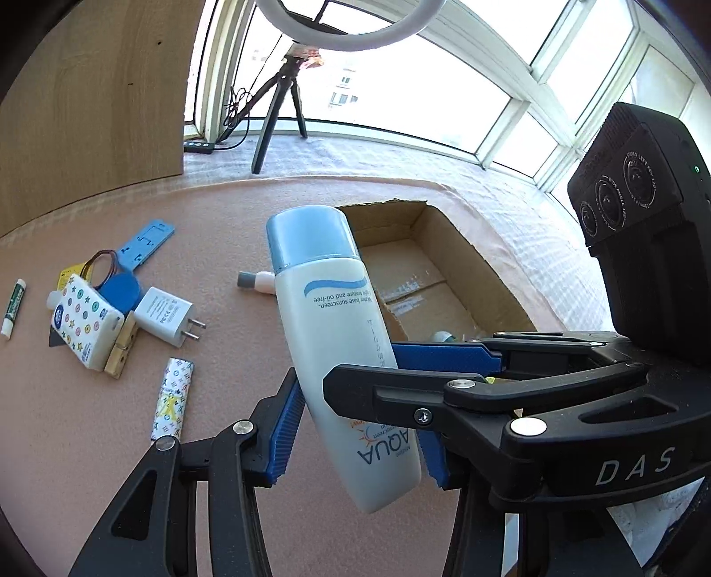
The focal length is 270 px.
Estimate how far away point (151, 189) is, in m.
0.274
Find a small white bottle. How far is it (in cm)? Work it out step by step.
Location: (332, 319)
Edges: (296, 371), (389, 342)
Span in pixels = sqrt((389 - 296)^2 + (371 - 342)^2) = 97 px
Real span ≈ 4.1 cm
Distance = focal length * real span / span in pixels = 270 * 4.1 / 97 = 11.4 cm
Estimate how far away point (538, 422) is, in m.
0.039
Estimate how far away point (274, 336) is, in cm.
22.9
